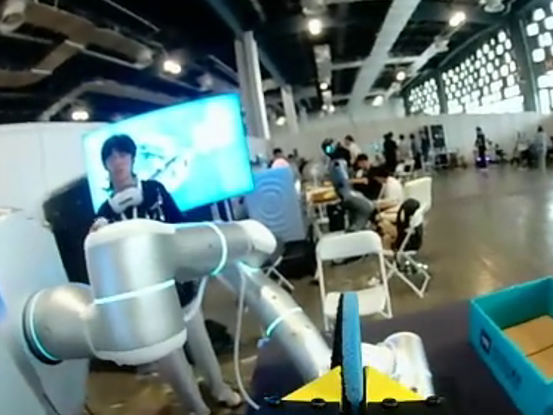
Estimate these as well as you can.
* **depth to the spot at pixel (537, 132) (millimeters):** 5560
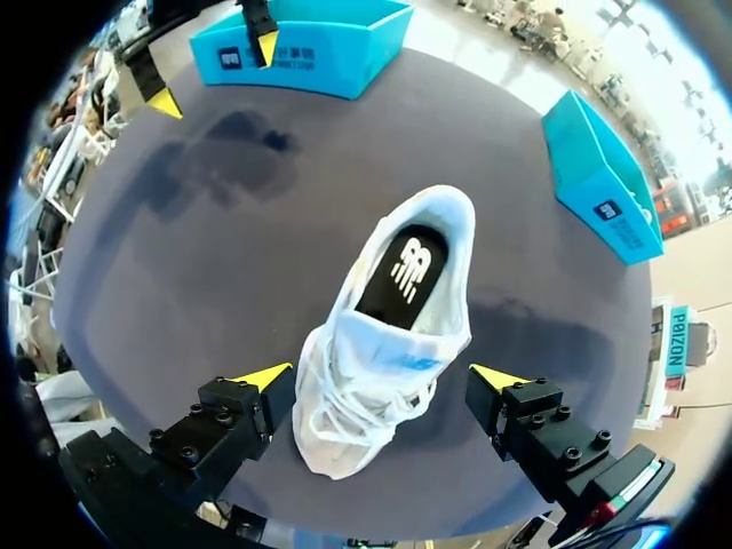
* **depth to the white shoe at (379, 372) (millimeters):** 145
